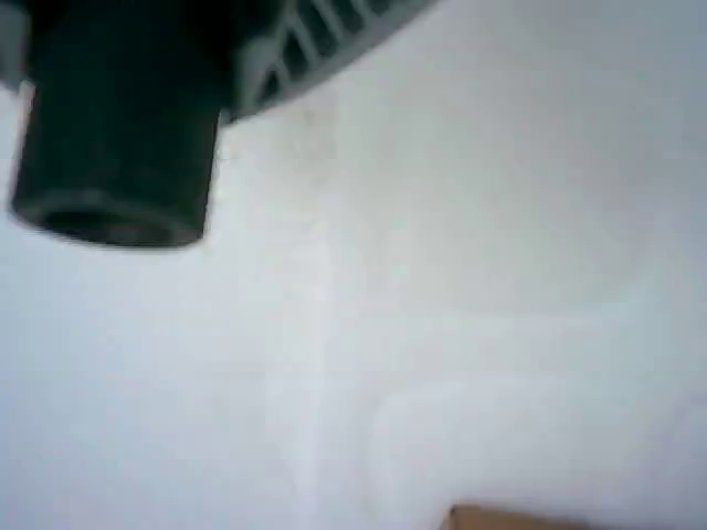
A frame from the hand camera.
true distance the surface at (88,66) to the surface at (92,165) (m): 0.011
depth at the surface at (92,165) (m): 0.051
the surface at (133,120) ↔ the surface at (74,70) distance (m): 0.009
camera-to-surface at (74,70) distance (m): 0.053
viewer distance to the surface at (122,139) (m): 0.052
